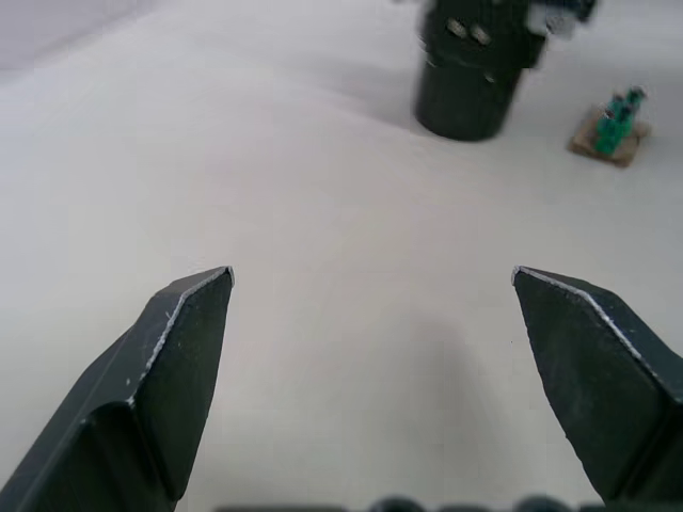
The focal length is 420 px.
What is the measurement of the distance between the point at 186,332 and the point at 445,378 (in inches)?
2.84

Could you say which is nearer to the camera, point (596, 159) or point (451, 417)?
point (451, 417)

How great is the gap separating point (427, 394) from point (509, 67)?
14.5 cm

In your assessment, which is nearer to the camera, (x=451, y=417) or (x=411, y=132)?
(x=451, y=417)

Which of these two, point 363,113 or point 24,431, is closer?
point 24,431

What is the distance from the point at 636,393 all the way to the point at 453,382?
0.179ft

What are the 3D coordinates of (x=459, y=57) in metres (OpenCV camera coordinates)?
(0.051, -0.084, 0.184)

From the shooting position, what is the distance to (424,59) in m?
0.199

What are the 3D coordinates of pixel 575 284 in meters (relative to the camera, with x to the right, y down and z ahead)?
(0.045, 0.006, 0.081)

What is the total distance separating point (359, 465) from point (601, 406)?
0.054 meters

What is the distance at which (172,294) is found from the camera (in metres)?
0.075

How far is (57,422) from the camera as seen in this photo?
0.184 feet

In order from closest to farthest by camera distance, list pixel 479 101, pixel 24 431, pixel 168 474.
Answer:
pixel 168 474
pixel 24 431
pixel 479 101

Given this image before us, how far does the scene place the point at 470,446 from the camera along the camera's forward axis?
0.098 meters

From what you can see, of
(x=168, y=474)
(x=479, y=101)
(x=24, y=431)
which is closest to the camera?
(x=168, y=474)

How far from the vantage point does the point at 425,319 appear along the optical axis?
12.7 centimetres

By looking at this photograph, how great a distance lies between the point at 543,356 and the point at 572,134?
0.569 feet

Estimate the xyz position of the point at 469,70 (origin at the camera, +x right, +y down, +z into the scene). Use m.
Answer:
(0.056, -0.079, 0.187)

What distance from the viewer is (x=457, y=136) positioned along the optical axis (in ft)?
0.692

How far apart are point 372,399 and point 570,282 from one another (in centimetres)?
5.7

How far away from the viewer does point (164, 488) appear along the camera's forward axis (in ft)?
0.218

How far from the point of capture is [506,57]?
178mm

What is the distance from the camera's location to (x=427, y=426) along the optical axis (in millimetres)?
105
